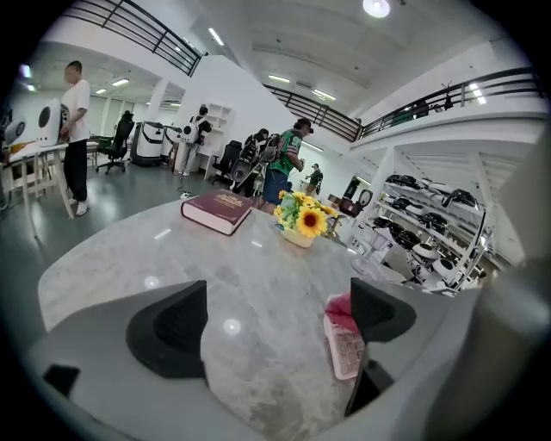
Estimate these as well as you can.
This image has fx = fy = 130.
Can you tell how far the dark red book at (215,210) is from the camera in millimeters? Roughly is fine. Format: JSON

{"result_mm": 324}

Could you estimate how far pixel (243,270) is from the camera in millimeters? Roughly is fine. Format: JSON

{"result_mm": 251}

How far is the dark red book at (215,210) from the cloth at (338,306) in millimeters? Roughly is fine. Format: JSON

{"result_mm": 342}

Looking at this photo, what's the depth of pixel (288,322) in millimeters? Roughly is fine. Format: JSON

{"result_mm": 183}

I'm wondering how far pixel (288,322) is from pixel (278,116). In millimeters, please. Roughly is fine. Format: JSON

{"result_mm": 3770}

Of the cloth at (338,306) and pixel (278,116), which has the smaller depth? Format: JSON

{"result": "cloth at (338,306)"}

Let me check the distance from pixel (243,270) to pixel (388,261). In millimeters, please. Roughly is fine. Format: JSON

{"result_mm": 1464}

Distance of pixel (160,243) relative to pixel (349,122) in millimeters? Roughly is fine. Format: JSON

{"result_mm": 5700}

